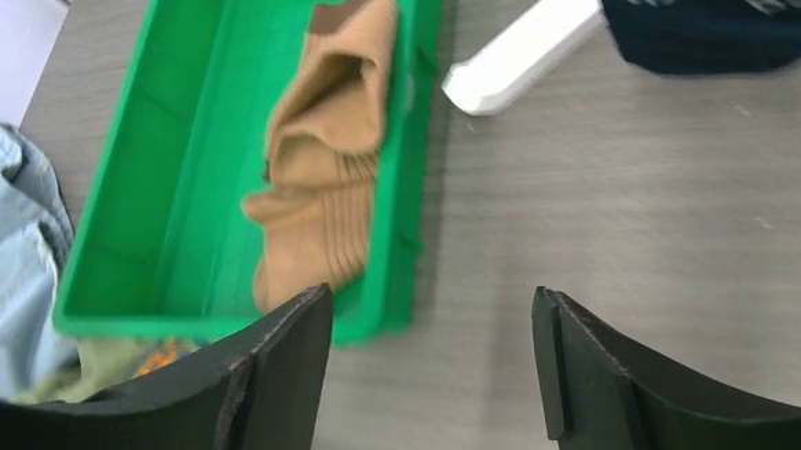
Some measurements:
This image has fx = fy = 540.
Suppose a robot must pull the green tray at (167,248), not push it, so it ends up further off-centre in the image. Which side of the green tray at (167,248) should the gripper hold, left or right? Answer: left
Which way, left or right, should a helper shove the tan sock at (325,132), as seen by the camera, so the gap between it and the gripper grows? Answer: left
